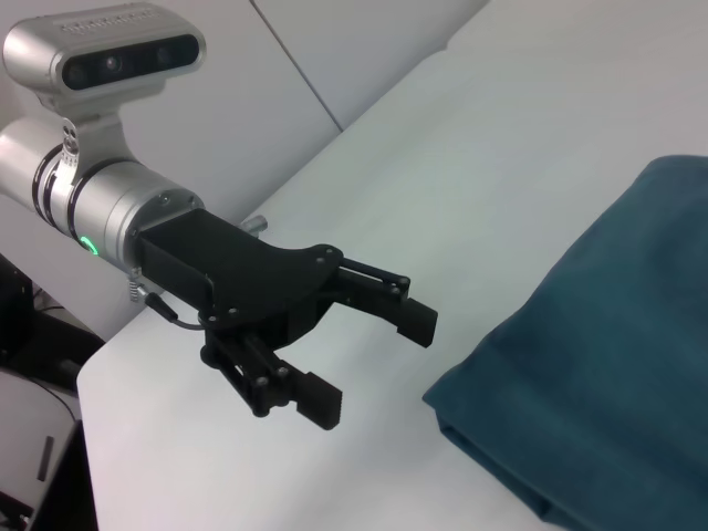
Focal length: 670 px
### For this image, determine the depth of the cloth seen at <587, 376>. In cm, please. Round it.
31 cm.

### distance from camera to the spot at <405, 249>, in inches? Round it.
22 in.

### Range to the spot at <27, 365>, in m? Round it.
1.83 m.

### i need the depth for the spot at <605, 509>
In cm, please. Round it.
28 cm.

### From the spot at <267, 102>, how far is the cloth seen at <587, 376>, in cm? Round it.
59 cm.

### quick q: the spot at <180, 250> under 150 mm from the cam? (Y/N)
N.

